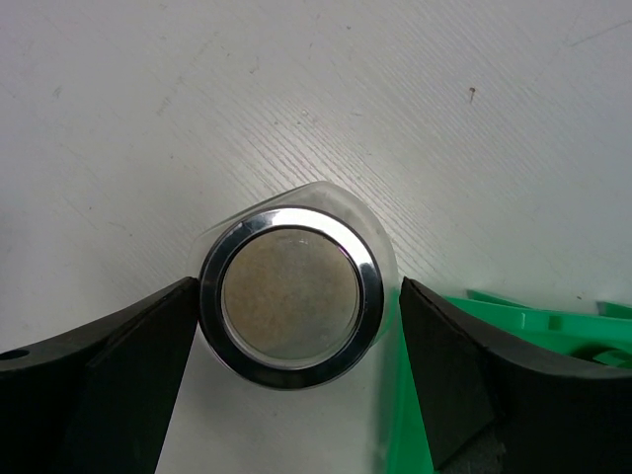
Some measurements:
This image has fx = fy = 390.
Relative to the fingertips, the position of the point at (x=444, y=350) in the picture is lower.
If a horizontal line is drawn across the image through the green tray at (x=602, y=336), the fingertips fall above it.
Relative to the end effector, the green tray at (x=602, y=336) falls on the right.
